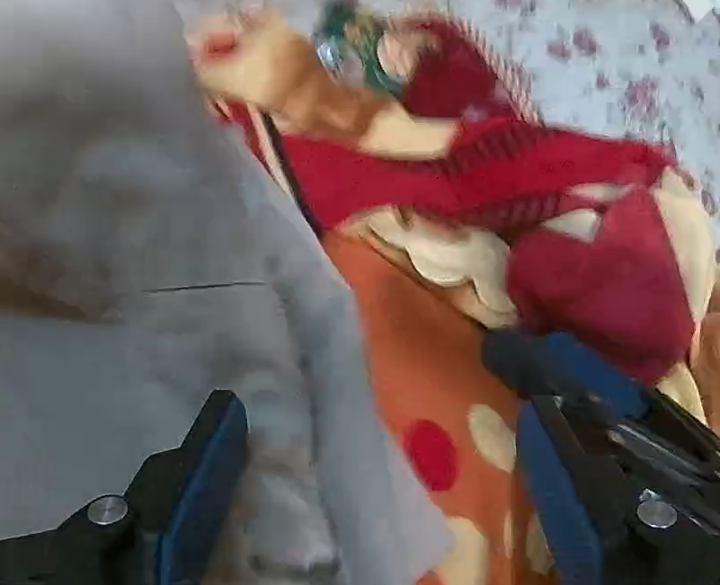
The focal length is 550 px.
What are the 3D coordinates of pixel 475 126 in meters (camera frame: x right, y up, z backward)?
(0.069, 0.101, -0.322)

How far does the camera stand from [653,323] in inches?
10.89

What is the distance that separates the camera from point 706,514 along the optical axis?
0.149 metres

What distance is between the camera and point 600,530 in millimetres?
75

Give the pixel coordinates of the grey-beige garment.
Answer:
(29,367)

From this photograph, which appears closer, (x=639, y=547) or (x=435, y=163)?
(x=639, y=547)

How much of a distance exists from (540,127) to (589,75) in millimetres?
66

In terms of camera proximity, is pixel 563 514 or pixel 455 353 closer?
pixel 563 514

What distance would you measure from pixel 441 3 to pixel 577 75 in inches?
4.15

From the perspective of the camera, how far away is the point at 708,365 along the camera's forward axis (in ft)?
0.996

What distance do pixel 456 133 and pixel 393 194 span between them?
2.40 inches

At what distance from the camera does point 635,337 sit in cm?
27.6

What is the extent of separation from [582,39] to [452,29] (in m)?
0.095

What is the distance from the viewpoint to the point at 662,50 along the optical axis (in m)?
0.366

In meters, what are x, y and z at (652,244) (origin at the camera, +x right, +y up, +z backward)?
(0.164, 0.026, -0.282)

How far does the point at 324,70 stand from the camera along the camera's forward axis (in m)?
0.307

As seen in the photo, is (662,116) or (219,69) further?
(662,116)

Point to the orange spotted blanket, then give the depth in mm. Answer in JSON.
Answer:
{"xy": [451, 404], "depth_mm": 278}

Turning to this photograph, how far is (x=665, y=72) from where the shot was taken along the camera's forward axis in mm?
359
